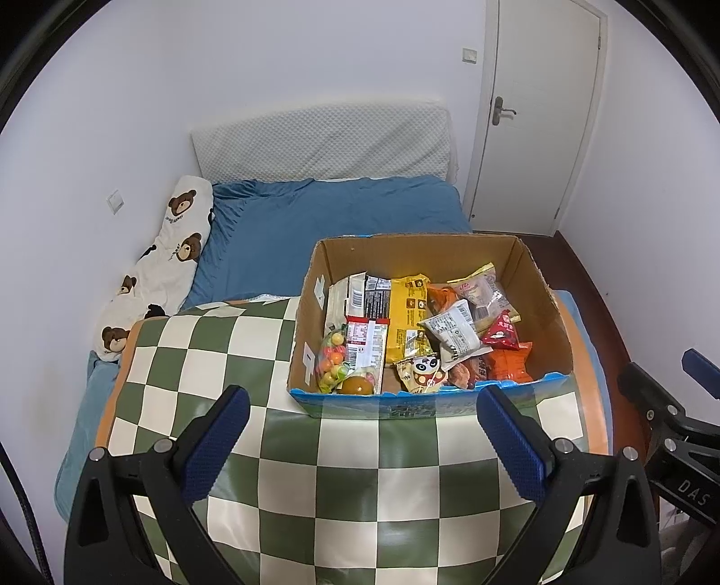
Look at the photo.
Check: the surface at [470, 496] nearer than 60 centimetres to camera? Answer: yes
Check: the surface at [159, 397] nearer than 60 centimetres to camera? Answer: yes
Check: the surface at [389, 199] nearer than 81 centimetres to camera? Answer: no
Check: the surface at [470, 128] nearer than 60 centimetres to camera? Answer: no
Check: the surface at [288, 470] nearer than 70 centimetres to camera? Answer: yes
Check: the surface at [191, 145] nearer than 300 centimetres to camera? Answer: yes
